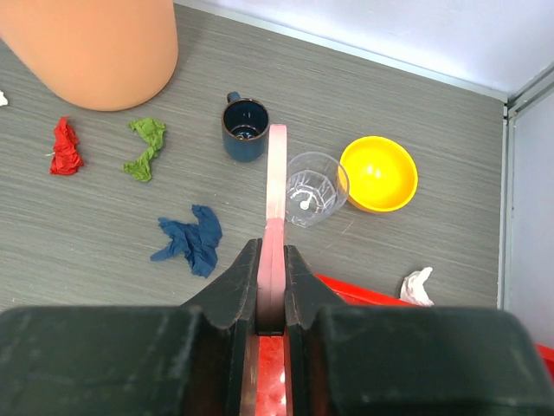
- Which one is more distant from the lens: point column 265, row 373 or point column 414, row 112?
- point column 414, row 112
- how far is point column 326, row 262 from point column 424, row 185 in real life
Write numbers in words.
- twenty centimetres
- How much more distant than point column 336, row 353 is point column 326, row 262? Write numbers in words.
- forty-four centimetres
- Depth of point column 350, row 170 from the viewer? Write numbers in words.
- fifty centimetres
